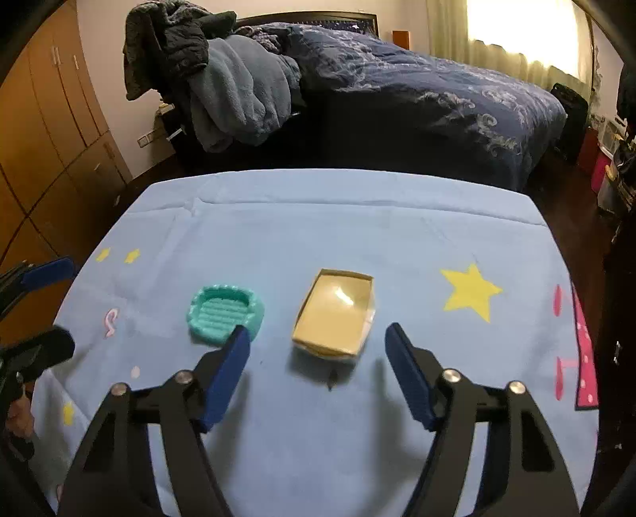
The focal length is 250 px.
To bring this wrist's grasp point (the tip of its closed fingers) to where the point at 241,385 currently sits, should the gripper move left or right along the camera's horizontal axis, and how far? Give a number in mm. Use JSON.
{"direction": "left", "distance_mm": 48}

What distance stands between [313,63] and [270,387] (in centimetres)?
78.1

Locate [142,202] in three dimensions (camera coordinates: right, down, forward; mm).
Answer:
(-275, -96, 298)

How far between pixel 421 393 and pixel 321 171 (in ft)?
0.81

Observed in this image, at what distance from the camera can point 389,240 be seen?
0.19m

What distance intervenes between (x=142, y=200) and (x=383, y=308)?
0.38 metres

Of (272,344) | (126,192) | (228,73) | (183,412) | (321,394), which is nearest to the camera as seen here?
(183,412)

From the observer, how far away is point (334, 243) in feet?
0.63

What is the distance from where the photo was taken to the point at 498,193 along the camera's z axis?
8.45 inches

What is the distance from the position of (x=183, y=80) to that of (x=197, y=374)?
682 mm

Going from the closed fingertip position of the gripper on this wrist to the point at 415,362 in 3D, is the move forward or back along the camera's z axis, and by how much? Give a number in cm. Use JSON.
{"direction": "back", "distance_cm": 4.5}

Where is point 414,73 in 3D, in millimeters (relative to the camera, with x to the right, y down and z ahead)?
(239, -480, 440)

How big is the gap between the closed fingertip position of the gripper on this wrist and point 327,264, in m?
0.06

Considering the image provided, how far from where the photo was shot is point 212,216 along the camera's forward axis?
0.775 feet

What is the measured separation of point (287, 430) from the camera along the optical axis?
0.358ft

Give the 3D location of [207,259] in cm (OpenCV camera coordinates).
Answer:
(-9.7, -0.4, 19.7)

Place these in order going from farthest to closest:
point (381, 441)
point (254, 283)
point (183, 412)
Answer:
1. point (254, 283)
2. point (381, 441)
3. point (183, 412)

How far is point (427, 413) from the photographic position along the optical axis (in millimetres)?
63

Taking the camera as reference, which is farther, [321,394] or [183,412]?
[321,394]

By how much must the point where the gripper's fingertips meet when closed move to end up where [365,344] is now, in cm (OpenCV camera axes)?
(2.6, 1.1, 0.8)

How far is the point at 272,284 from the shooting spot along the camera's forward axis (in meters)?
0.17

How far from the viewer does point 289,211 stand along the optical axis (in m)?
0.22

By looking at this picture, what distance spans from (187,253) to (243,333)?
13.7 centimetres

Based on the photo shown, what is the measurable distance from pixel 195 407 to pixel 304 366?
79 millimetres

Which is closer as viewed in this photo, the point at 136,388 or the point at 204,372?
the point at 204,372

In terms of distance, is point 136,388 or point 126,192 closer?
point 136,388

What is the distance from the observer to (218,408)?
0.07 meters
